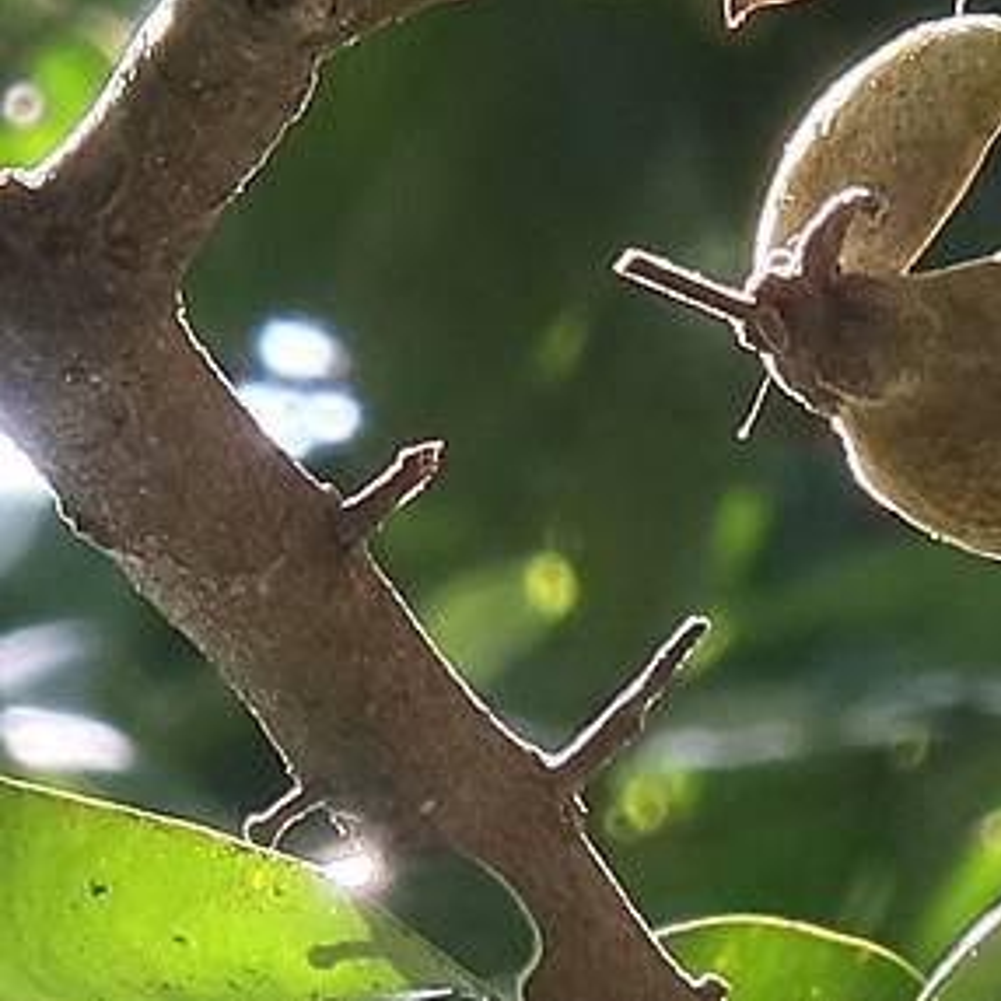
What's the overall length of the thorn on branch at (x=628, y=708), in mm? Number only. 14
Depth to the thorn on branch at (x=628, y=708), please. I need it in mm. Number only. 360
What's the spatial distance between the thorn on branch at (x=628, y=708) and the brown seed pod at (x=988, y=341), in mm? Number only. 34
